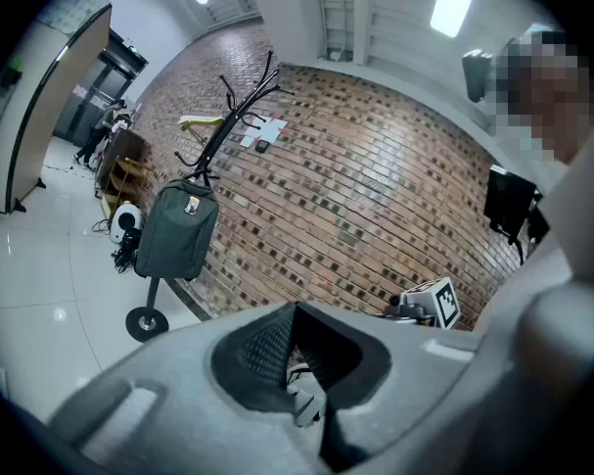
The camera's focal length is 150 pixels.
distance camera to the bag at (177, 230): 47.8 cm
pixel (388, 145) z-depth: 80.1 cm
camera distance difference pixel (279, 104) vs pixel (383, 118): 13.6 cm
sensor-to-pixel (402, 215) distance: 78.4 cm
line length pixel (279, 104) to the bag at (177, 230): 119.5 cm
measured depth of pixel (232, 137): 100.7 cm
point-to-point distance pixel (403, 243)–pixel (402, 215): 16.7 cm
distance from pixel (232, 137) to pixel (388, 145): 118.4 cm
